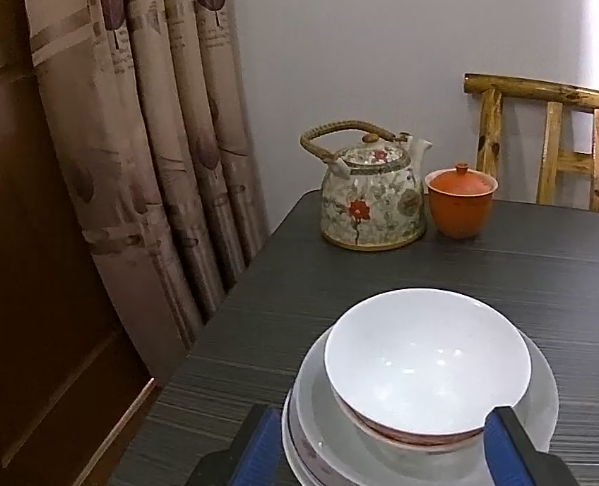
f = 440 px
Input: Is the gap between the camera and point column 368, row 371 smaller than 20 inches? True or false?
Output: true
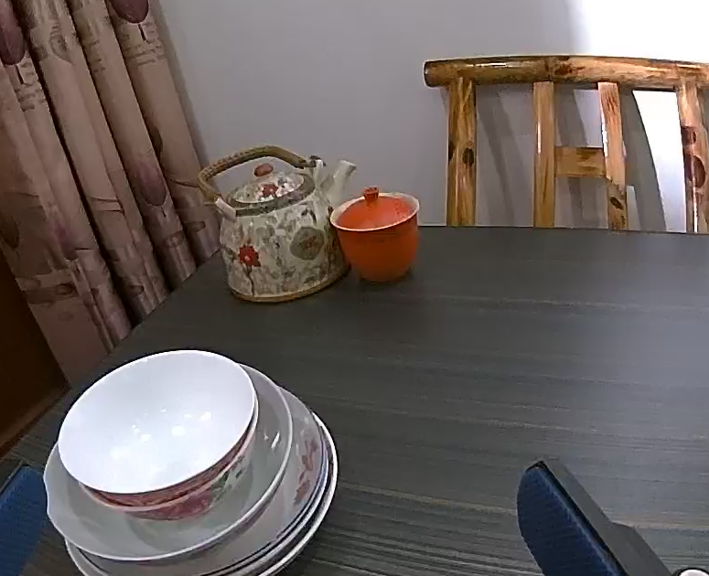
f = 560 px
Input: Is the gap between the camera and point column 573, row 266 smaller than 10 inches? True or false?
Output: false
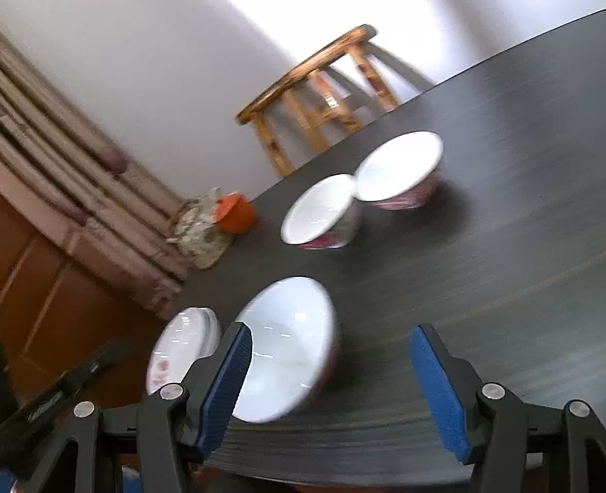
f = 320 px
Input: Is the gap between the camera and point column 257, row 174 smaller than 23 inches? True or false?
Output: false
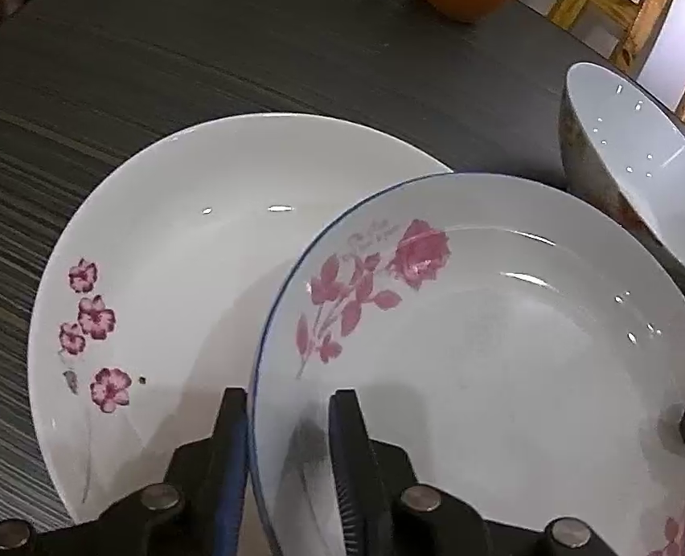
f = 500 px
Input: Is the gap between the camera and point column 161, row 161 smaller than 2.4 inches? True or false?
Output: false
